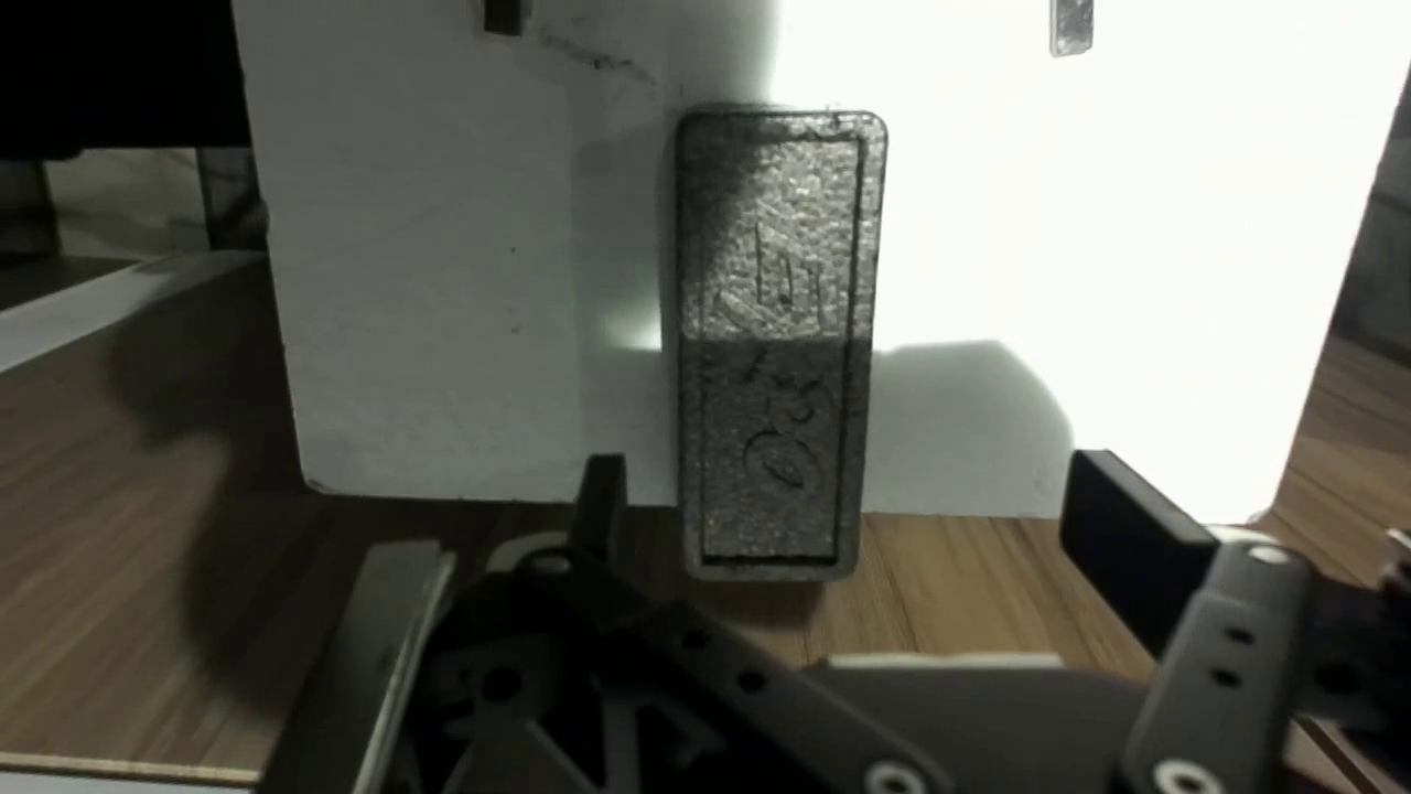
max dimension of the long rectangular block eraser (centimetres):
12
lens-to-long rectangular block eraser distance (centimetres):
21
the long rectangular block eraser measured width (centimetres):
5
